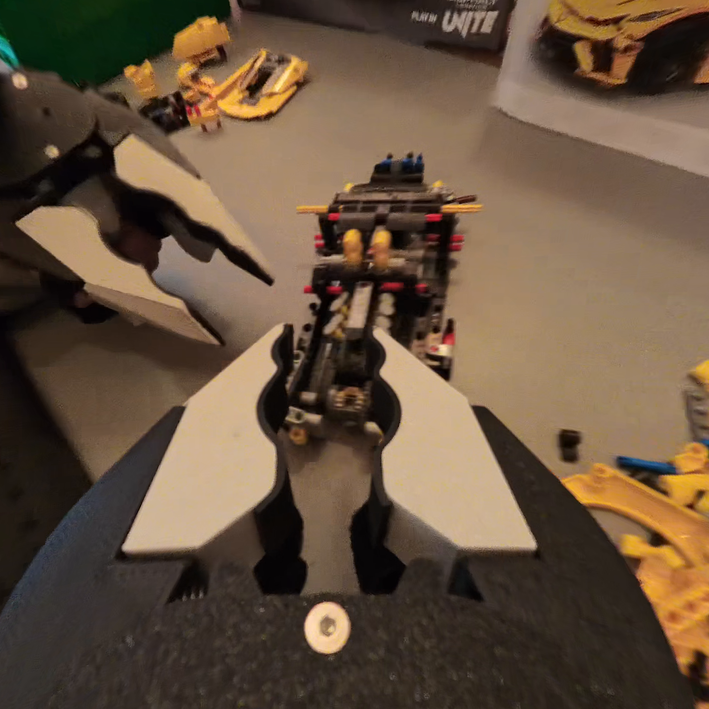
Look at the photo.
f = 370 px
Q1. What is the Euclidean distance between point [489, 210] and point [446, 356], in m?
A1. Approx. 0.144 m.

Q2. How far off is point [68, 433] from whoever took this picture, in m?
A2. Approx. 0.227 m.

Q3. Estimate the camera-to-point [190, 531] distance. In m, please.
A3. Approx. 0.063 m.

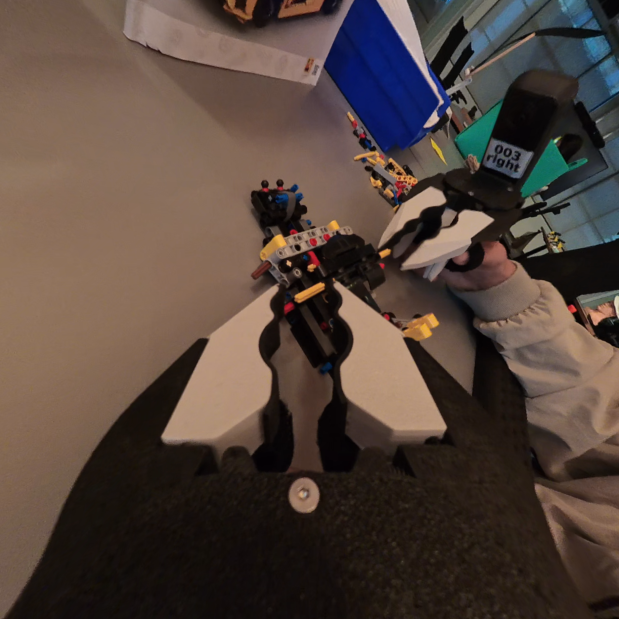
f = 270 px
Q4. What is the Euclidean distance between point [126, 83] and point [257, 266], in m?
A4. Approx. 0.143 m.

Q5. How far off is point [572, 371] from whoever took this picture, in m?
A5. Approx. 0.346 m.

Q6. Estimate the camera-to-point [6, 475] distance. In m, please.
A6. Approx. 0.084 m.

